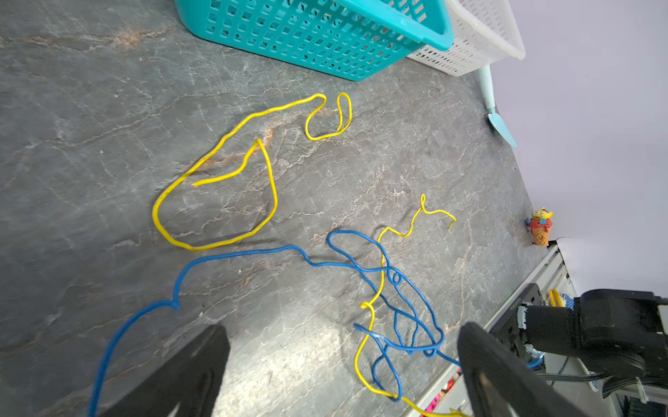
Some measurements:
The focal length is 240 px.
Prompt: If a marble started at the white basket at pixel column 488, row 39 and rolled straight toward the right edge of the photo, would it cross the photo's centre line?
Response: no

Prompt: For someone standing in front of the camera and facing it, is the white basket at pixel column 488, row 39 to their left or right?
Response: left

